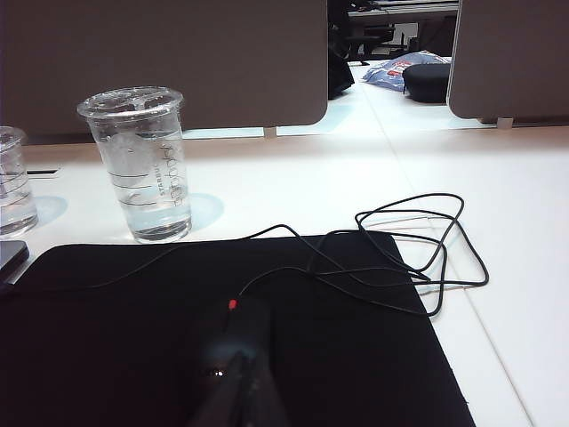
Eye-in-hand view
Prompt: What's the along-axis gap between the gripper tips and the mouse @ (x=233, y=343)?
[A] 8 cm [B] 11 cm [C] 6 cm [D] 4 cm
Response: B

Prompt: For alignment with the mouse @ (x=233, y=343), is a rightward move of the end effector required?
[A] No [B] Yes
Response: A

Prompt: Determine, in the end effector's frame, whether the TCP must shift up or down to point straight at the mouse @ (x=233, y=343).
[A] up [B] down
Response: B

